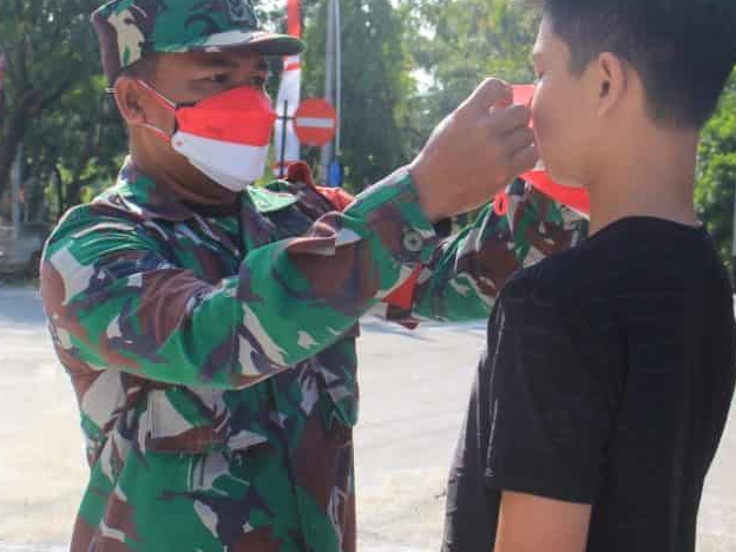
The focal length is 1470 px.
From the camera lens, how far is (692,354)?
1.68m

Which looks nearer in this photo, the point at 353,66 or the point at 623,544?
the point at 623,544

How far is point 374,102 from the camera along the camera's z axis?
127ft

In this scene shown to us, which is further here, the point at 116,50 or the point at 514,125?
the point at 116,50

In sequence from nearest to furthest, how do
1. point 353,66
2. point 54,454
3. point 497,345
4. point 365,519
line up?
1. point 497,345
2. point 365,519
3. point 54,454
4. point 353,66

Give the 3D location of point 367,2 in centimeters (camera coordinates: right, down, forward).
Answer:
(-2, -720, 3865)

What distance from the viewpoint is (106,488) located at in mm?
2267

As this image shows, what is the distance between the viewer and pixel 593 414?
5.32 ft

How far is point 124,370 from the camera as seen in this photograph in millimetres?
2154

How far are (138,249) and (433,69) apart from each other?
4747 cm

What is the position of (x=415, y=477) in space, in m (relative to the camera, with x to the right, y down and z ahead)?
(0.26, 1.08, 7.98)

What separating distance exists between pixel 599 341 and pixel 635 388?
0.23 feet

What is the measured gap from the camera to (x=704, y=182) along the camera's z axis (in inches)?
1281

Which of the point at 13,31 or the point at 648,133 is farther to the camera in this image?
the point at 13,31

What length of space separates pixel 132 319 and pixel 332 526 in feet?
1.67

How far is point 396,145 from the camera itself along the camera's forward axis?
39750mm

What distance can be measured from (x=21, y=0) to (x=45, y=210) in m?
14.2

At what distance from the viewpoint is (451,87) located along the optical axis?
44.6m

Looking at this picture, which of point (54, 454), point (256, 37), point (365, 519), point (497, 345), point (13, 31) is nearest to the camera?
point (497, 345)

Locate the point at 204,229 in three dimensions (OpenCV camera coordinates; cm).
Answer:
(-26, -8, 238)

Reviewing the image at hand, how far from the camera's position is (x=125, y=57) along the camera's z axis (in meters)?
2.40

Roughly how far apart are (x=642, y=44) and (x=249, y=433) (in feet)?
2.86

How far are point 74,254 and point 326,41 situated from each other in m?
32.2
